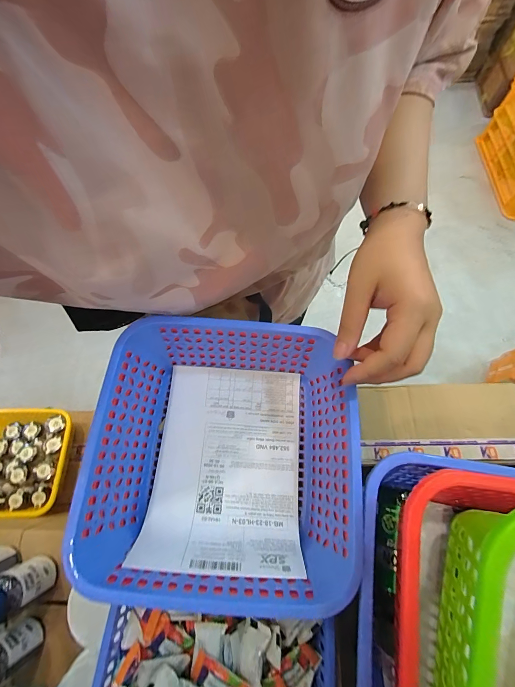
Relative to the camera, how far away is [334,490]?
0.265 m

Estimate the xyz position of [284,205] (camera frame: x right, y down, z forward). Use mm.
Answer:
(19, -98, 212)

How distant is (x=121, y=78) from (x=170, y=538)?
33.5cm

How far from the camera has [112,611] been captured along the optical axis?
29.5 cm

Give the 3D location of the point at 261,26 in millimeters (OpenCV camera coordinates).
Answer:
(2, -157, 147)

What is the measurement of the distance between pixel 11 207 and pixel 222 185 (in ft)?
0.390

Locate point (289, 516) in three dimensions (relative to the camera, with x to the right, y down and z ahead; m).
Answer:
(0.031, 0.171, 0.295)

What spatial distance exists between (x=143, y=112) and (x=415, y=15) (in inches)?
6.40

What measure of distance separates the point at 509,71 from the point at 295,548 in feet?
8.032

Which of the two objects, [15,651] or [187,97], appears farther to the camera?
[15,651]

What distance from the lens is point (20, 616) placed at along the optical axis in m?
0.496

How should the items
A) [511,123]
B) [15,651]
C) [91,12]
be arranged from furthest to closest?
1. [511,123]
2. [15,651]
3. [91,12]

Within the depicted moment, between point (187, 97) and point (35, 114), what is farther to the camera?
point (187, 97)

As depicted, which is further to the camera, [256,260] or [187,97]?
[256,260]

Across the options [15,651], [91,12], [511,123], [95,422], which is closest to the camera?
[91,12]

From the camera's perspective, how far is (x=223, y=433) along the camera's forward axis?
0.323m

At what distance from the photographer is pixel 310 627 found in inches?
11.84

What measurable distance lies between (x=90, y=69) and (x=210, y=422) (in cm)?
28.6

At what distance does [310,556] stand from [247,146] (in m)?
0.333

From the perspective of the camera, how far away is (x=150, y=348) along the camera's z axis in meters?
0.304

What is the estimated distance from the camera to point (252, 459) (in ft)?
1.035

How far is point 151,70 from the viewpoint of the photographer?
0.502 feet

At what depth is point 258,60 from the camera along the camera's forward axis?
0.511ft
